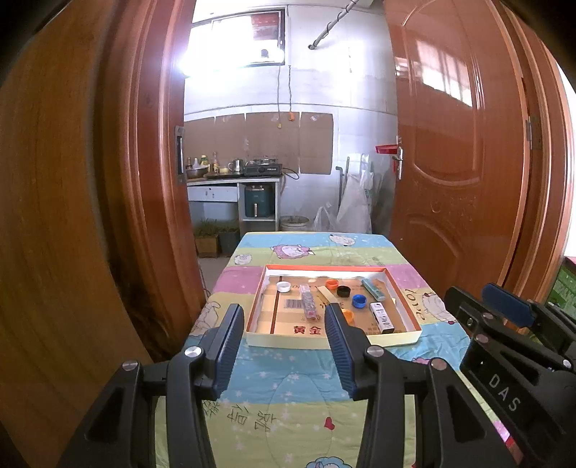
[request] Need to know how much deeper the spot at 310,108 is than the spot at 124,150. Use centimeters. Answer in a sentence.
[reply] The camera's distance to the spot at 310,108 is greater than its distance to the spot at 124,150 by 169.0 cm.
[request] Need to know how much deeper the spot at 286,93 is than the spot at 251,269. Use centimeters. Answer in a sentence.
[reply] The camera's distance to the spot at 286,93 is greater than its distance to the spot at 251,269 by 126.0 cm.
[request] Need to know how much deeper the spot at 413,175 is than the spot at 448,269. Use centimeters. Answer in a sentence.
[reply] The camera's distance to the spot at 413,175 is greater than its distance to the spot at 448,269 by 24.0 cm.
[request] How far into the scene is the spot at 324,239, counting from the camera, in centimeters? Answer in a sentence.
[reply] From the look of it, the spot at 324,239 is 75.5 cm from the camera.
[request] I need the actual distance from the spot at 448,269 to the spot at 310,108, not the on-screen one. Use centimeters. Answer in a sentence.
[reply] The distance separating the spot at 448,269 and the spot at 310,108 is roughly 197.3 cm.
